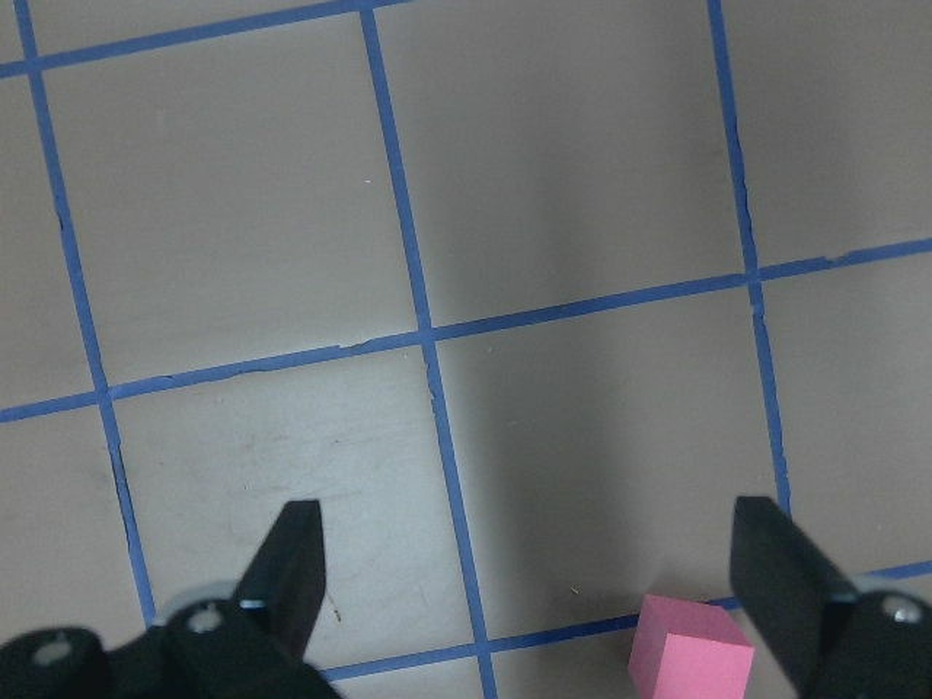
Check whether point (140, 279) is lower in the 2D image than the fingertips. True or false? False.
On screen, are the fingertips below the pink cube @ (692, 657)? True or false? False.
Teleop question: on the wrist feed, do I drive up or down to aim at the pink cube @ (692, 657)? Move the hand down.
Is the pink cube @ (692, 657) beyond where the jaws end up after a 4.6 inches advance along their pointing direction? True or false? true
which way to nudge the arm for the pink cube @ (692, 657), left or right Right, I think.
